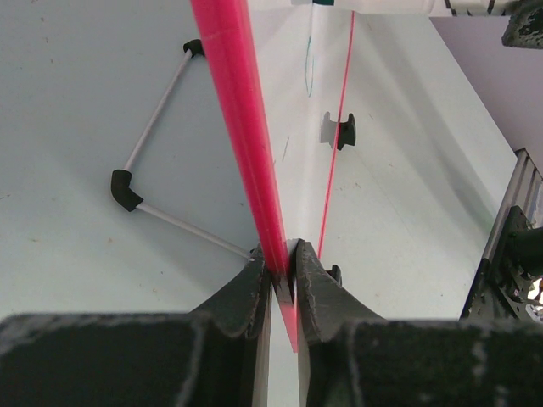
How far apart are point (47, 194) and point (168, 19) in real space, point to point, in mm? 168 millimeters
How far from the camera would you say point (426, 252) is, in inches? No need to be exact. 15 inches
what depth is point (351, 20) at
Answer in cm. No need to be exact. 46 centimeters
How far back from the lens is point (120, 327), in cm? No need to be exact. 3 centimeters
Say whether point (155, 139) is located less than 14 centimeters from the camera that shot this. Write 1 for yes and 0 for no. 0
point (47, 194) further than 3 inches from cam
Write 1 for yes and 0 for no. 1
